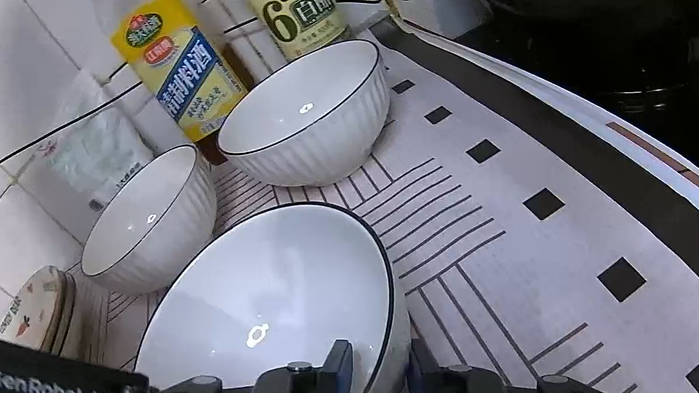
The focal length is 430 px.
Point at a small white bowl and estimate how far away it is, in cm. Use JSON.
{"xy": [273, 128], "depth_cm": 29.5}
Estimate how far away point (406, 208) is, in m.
0.24
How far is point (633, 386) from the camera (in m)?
0.13
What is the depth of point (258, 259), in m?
0.18
